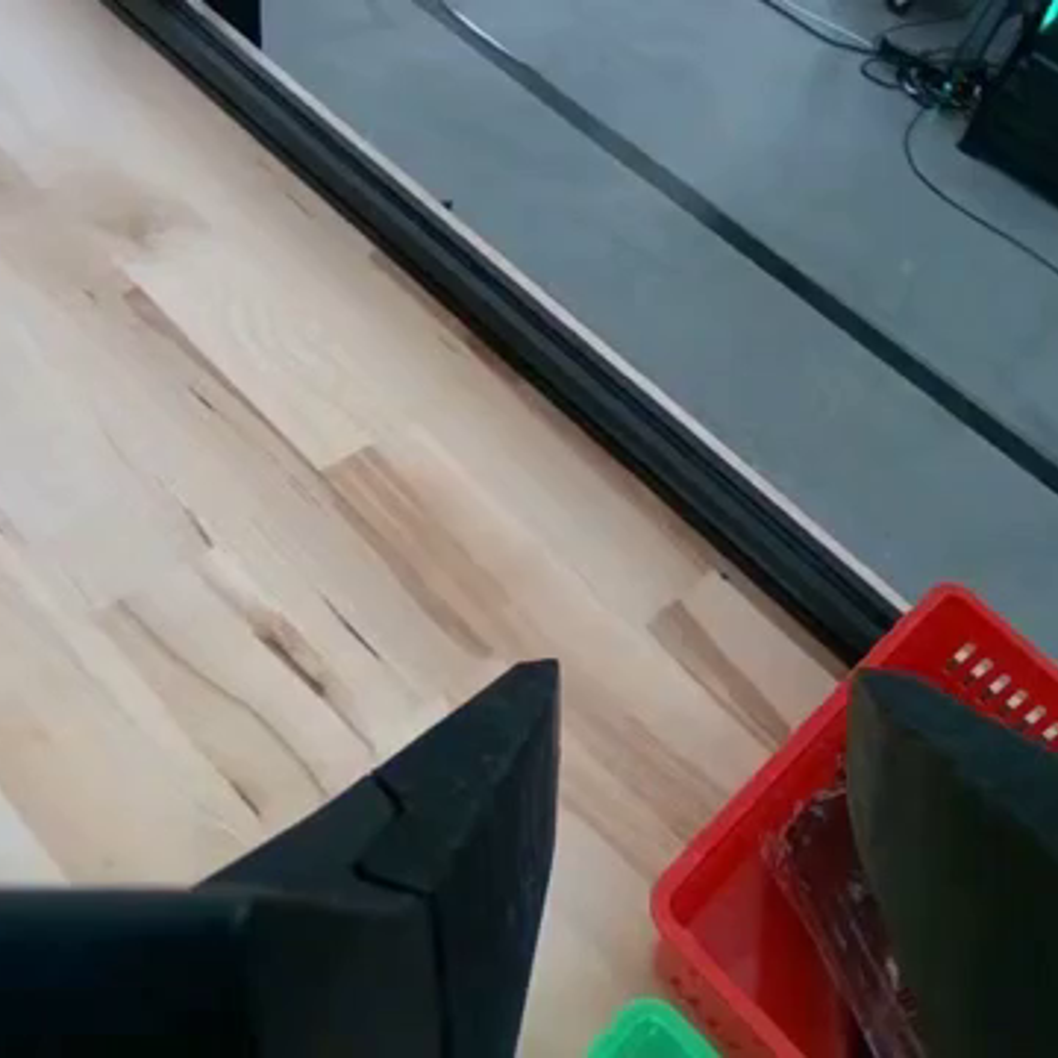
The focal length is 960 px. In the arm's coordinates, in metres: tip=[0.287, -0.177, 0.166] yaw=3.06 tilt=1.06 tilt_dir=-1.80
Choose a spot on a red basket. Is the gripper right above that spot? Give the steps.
Red basket: pixel (765, 933)
Spot straight below the gripper: (479, 1033)
Offset right in the image ≈ 0.082 m
Offset up in the image ≈ 0.030 m
Image right, in the arm's axes = (cos(yaw), sin(yaw)) = (cos(3.06), sin(3.06)) = (-0.997, 0.082)
Image up, in the arm's axes = (-sin(yaw), cos(yaw)) = (-0.082, -0.997)
Move = offset right · image right + offset up · image up = 0.082 · (-0.997, 0.082) + 0.030 · (-0.082, -0.997) = (-0.084, -0.023) m
Target = tip + move = (0.287, -0.177) + (-0.084, -0.023) = (0.203, -0.200) m
Distance to move = √((-0.084)² + (-0.023)²) = 0.087 m
Lined up (within 0.02 m)? 0.087 ≥ 0.02, so no
